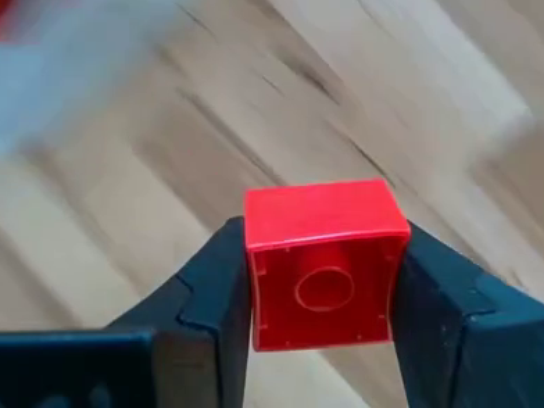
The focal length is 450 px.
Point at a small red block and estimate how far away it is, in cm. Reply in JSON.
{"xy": [321, 262], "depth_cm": 8.4}
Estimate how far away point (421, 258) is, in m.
0.081
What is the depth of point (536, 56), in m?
0.162
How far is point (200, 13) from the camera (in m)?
0.184
